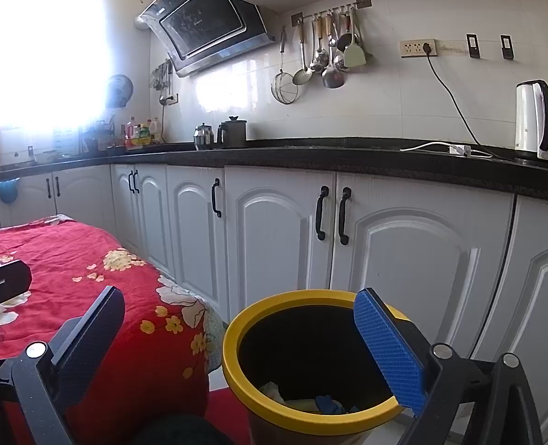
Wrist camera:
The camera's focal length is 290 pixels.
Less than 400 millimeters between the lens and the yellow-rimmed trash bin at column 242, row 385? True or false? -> True
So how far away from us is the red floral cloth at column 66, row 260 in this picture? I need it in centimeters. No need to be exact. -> 42 centimeters
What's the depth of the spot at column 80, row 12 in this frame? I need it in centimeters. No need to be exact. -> 155 centimeters
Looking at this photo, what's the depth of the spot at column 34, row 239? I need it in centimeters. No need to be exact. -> 49 centimeters
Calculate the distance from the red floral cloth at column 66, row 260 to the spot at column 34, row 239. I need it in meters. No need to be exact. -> 0.20 meters
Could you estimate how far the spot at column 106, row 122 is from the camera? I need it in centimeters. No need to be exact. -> 197 centimeters
